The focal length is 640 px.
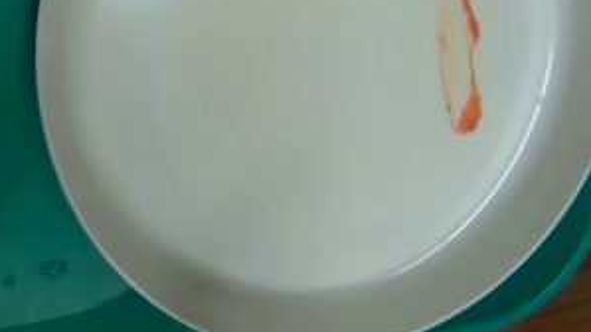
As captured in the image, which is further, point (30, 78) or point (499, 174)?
point (499, 174)

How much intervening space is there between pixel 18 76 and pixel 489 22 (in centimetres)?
15.3

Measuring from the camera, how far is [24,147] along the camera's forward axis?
0.184 metres

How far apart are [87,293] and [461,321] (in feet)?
0.448

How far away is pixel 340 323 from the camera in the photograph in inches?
8.86

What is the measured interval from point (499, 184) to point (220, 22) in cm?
11.7

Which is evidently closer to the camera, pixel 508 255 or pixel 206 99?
pixel 206 99

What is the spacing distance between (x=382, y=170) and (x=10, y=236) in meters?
0.125

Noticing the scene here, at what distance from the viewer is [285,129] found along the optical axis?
0.211m

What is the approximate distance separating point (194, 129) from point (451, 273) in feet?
0.348

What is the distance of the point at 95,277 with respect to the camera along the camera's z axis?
0.202 meters

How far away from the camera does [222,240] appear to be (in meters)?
0.211

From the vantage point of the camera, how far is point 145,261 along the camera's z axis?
19.3cm

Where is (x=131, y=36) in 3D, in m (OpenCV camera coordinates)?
(-0.048, -0.038, 0.185)

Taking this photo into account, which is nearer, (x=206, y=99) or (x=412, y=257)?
(x=206, y=99)

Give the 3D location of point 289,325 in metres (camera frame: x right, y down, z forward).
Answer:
(-0.003, 0.054, 0.217)

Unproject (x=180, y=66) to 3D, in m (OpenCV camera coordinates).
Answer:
(-0.035, -0.030, 0.193)

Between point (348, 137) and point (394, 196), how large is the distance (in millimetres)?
29

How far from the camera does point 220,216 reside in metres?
0.209

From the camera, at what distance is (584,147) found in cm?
23.6

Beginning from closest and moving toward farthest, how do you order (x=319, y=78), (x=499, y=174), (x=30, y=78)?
1. (x=30, y=78)
2. (x=319, y=78)
3. (x=499, y=174)

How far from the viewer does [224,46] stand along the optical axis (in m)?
0.197

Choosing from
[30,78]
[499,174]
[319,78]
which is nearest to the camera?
[30,78]
